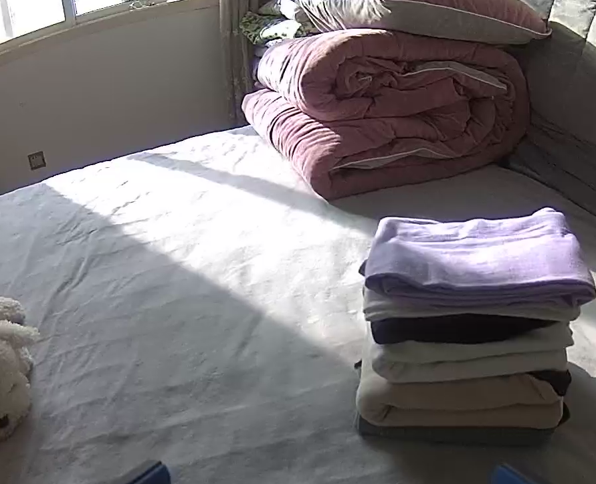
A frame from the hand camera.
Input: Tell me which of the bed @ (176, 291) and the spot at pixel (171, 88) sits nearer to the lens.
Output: the bed @ (176, 291)
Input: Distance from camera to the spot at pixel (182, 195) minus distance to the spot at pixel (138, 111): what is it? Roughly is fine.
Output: about -1.28 m
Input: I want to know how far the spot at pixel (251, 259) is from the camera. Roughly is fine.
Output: about 0.78 m
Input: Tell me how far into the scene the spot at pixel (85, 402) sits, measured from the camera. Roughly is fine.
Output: about 0.53 m
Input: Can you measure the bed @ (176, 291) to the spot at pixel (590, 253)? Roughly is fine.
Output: about 0.63 m
